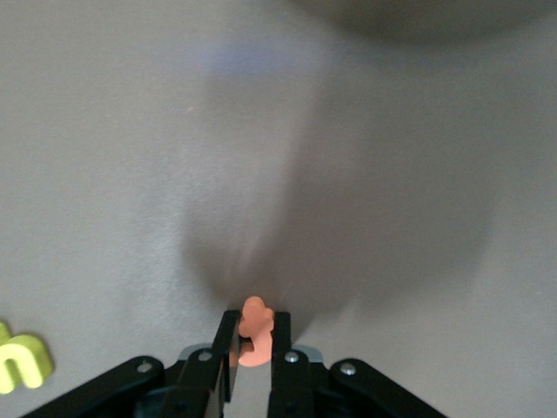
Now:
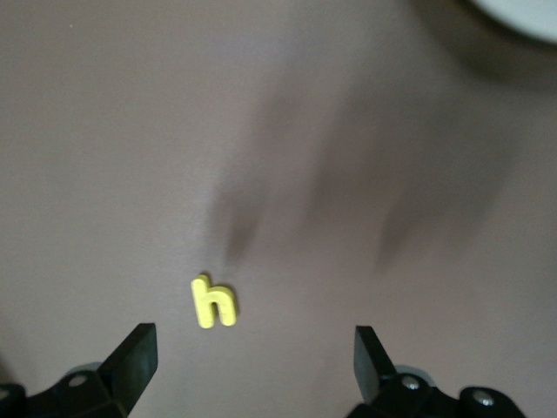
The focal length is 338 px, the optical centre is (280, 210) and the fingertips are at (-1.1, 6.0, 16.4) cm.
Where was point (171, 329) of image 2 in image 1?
out of view
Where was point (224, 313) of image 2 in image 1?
[26, 373]
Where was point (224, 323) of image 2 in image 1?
[28, 386]
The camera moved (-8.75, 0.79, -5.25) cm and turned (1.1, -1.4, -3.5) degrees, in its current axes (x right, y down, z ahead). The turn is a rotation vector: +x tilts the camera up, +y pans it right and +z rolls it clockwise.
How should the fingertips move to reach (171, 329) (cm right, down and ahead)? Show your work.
Same point in image 1: out of view, so can't triangulate
Depth by eye ≈ 22.6 cm
Right of the camera = (x - centre x) × depth / focal length = (171 - 280) × 22.6 / 338 = -7.3 cm
Down from the camera = (y - centre y) × depth / focal length = (329 - 210) × 22.6 / 338 = 8.0 cm
Offset = (right, down, depth) - fingertips = (-7.3, 8.0, 22.6) - (-1.1, 6.0, 16.4) = (-6.2, 2.0, 6.2) cm
Between the fingers? no
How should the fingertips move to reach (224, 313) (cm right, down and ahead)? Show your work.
Same point in image 1: (26, 373)
Lens distortion: small
Without the rotation = (26, 373) rotated by (-1.1, 1.4, 3.5) degrees = (27, 363)
Parallax in x = 27 - 224 = -197 px
Pixels from centre = 27 - 280 = -253 px
Depth = (focal length × move right - pixels from centre × move ahead) / parallax = (338 × (-8.75) - (-253) × (-5.25)) / (-197) = (-2957.5 - 1328.25) / (-197) = -4285.75 / (-197) = 21.8 cm
Right of the camera = (x - centre x) × depth / focal length = (224 - 280) × 21.8 / 338 = -3.6 cm
Down from the camera = (y - centre y) × depth / focal length = (313 - 210) × 21.8 / 338 = 6.6 cm
Offset = (right, down, depth) - fingertips = (-3.6, 6.6, 21.8) - (-1.1, 6.0, 16.4) = (-2.5, 0.6, 5.4) cm
Between the fingers? no
